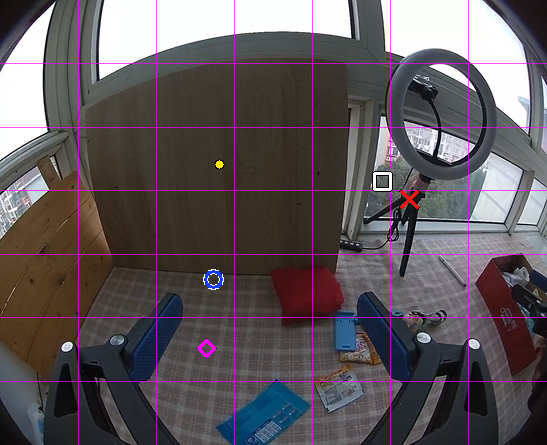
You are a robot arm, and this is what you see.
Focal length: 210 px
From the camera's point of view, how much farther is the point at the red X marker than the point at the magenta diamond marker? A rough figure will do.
57 mm

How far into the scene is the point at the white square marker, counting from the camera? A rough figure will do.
480 mm

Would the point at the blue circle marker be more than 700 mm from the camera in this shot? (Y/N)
N

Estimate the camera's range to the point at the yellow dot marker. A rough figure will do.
336 mm

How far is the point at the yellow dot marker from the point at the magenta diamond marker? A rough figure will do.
309 mm

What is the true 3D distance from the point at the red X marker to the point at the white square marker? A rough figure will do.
142 mm

